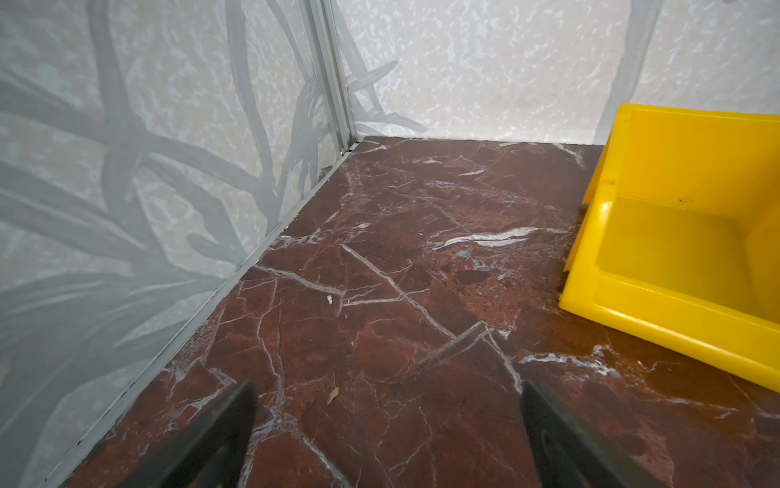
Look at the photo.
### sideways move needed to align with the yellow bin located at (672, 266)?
Around 0.22 m to the right.

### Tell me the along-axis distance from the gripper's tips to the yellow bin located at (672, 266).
It's 0.11 m.

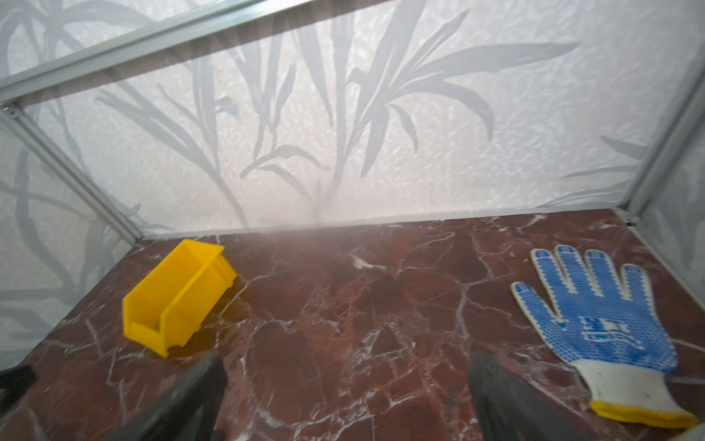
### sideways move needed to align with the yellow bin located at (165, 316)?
Around 0.28 m to the left.

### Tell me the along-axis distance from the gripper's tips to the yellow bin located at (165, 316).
It's 0.23 m.

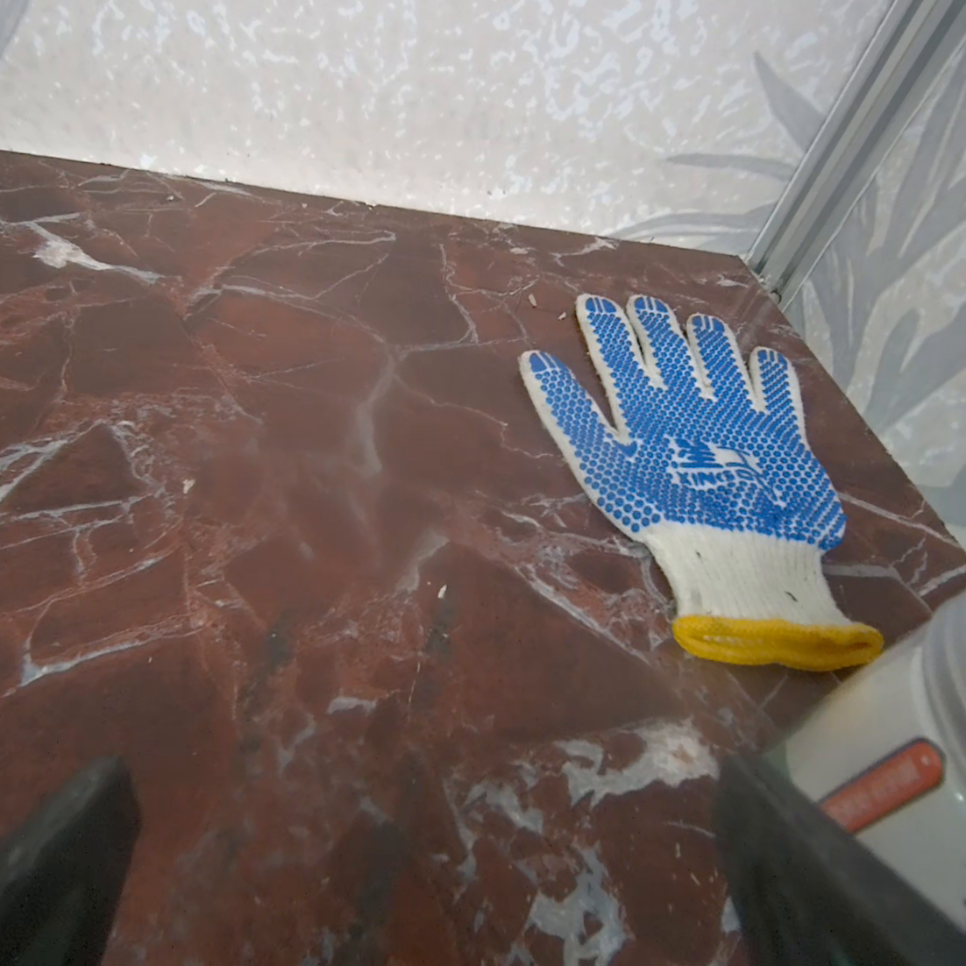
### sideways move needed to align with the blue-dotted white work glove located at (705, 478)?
Around 0.13 m to the right.

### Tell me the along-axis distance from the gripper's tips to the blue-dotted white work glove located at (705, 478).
It's 0.17 m.

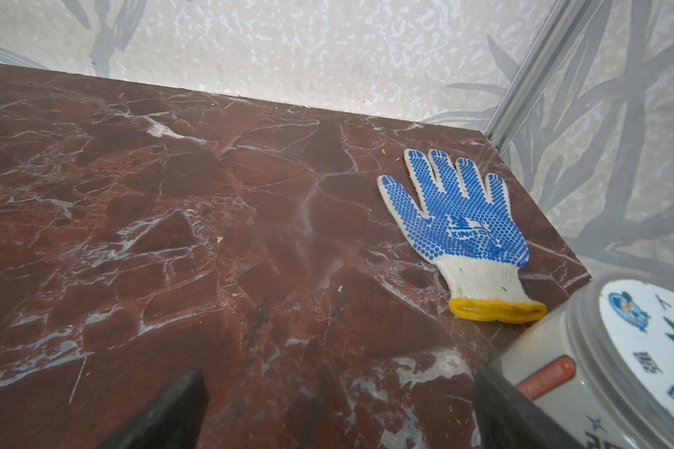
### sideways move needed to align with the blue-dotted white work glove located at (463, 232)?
Around 0.13 m to the right.

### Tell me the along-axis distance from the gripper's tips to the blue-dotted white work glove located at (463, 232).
It's 0.17 m.

